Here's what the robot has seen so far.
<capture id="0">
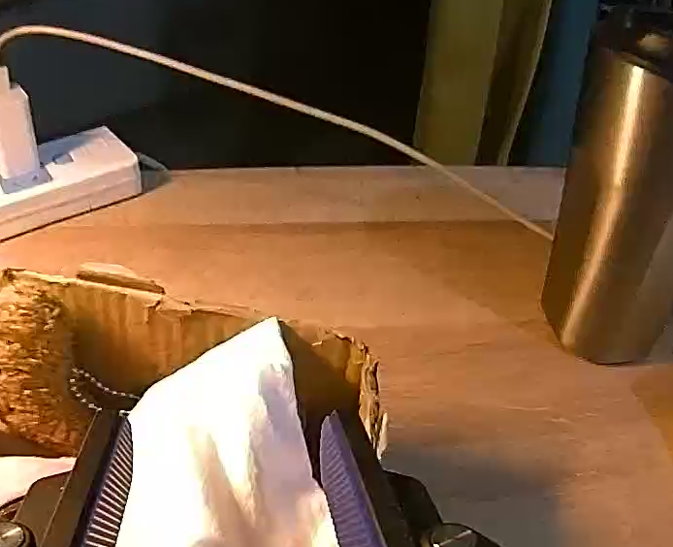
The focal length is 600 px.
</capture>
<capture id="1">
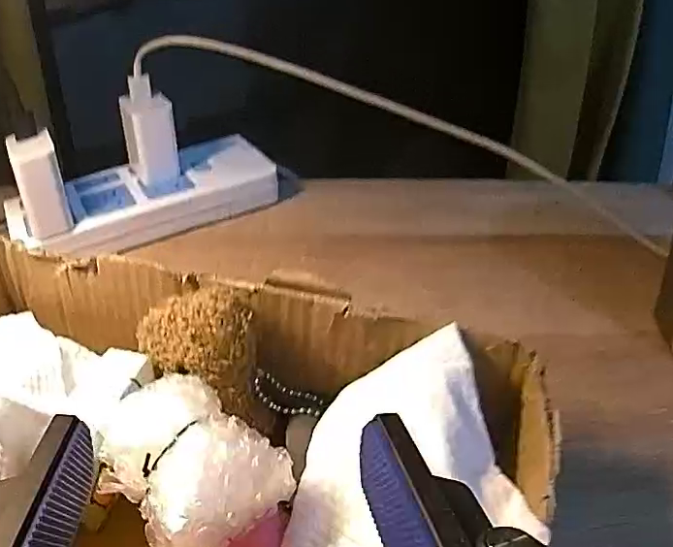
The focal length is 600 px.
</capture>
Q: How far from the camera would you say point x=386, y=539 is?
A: about 0.100 m
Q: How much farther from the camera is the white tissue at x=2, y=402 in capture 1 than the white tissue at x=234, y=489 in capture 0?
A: 0.035 m
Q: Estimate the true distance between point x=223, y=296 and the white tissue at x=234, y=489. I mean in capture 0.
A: about 0.174 m
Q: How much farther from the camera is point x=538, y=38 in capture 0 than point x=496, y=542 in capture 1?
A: 0.723 m
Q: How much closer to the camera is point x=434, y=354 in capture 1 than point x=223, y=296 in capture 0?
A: 0.104 m
